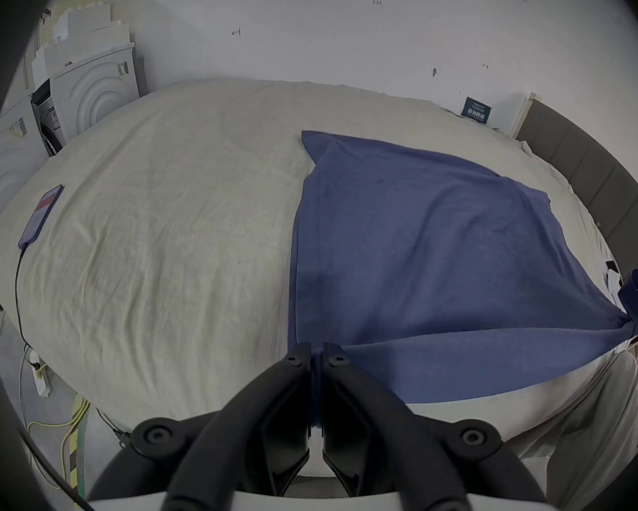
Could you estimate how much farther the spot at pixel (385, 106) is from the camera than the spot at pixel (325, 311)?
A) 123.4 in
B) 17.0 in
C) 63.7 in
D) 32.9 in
B
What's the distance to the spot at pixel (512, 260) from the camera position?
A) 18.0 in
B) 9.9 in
B
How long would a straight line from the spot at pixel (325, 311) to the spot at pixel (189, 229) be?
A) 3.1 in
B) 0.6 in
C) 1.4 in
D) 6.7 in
D
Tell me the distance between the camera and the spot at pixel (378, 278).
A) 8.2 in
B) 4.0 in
A
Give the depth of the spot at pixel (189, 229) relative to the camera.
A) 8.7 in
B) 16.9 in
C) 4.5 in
A
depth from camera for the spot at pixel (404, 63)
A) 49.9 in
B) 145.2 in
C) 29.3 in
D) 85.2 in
C
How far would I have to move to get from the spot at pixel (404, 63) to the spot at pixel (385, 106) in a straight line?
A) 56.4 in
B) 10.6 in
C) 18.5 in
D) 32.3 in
C
